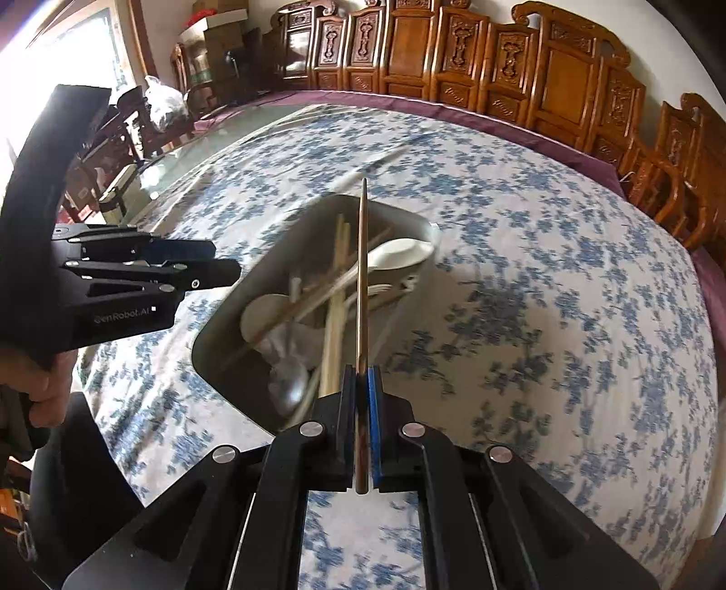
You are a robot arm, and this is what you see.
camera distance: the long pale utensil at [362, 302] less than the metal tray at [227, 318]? Yes
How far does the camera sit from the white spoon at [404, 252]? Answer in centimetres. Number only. 21.9
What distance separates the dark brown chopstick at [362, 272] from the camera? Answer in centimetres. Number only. 15.6
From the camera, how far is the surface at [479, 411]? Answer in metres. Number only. 0.191
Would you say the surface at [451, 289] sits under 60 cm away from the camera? Yes
